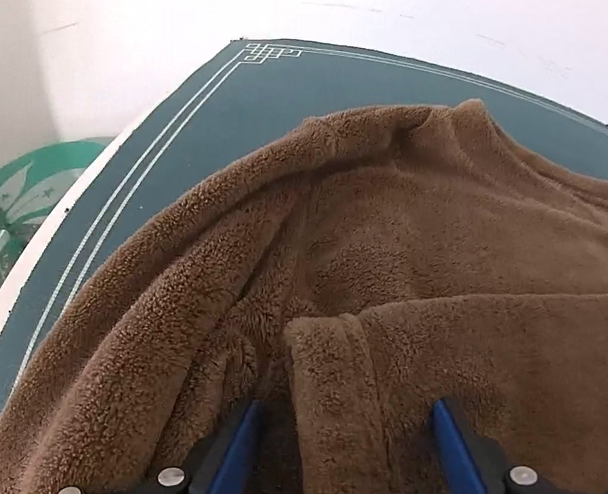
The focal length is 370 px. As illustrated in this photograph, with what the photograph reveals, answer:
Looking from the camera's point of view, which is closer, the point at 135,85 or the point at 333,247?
the point at 333,247

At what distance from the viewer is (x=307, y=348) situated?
10.6cm

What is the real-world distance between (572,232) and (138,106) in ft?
1.970

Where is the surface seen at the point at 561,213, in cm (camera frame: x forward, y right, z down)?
(17.7, 14.6, -2.5)

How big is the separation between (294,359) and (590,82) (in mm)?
586

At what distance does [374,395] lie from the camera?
9.7 centimetres

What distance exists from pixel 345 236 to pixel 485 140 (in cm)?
10.7

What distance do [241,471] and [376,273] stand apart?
86 mm

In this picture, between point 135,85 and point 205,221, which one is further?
point 135,85

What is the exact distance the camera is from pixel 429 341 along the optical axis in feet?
0.360

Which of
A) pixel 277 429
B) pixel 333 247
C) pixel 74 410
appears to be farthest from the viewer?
pixel 333 247

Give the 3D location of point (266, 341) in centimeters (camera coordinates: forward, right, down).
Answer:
(11.6, -1.2, 3.0)

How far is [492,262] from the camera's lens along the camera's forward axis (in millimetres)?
149

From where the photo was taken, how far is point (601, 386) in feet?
0.349

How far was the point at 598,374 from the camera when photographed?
0.110 m

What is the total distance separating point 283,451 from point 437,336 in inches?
2.38

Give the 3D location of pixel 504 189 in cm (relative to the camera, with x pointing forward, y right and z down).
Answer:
(18.3, 10.9, -3.6)

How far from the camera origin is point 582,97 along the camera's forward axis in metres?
0.415

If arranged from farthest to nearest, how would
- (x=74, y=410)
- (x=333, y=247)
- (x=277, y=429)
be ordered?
(x=333, y=247) → (x=277, y=429) → (x=74, y=410)

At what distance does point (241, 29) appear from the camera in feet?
1.441

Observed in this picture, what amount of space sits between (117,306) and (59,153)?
0.596 metres

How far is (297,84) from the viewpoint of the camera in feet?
0.960

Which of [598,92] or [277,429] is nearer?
[277,429]
